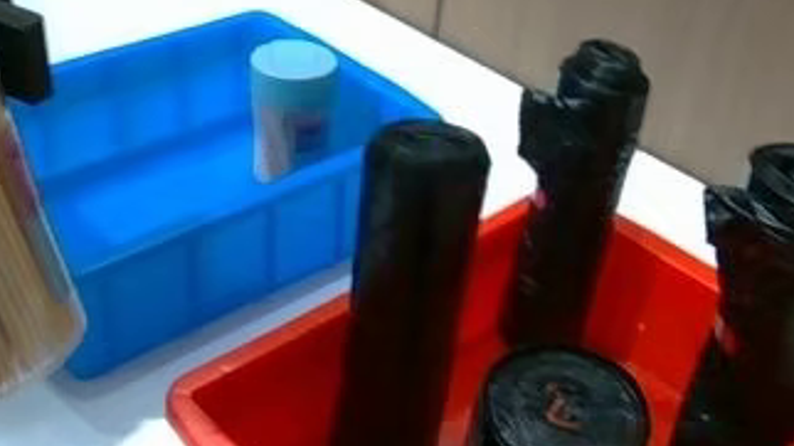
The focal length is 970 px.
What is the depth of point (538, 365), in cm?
25.5
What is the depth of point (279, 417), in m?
0.402
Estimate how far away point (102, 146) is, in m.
0.584
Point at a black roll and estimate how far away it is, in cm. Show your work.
Pixel: (427, 166)
Opposite edges: (352, 294), (456, 313)
Span in the image = √((456 - 352)² + (313 - 294)²) = 106 px
Actual span ≈ 3.9 cm
Distance = focal length · actual span / span in the image = 970 · 3.9 / 106 = 35.7 cm
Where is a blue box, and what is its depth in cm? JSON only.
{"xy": [171, 232], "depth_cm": 43.7}
